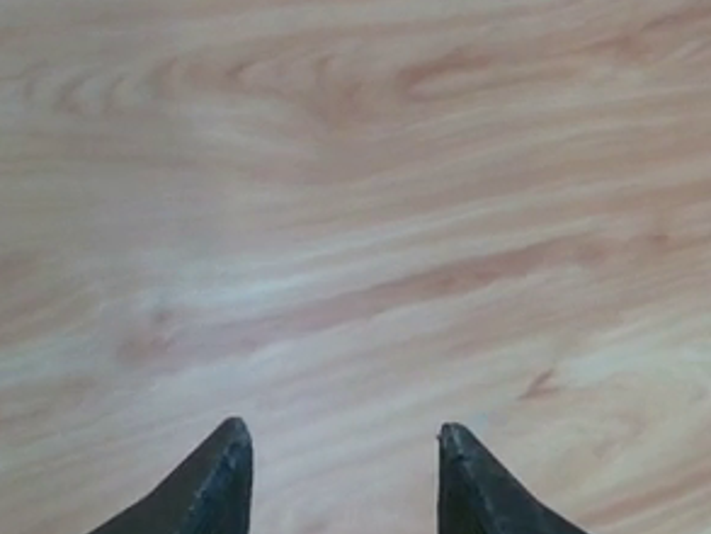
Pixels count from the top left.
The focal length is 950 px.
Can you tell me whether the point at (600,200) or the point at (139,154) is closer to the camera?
the point at (139,154)
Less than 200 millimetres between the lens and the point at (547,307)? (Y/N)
N
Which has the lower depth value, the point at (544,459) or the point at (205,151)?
That would be the point at (205,151).
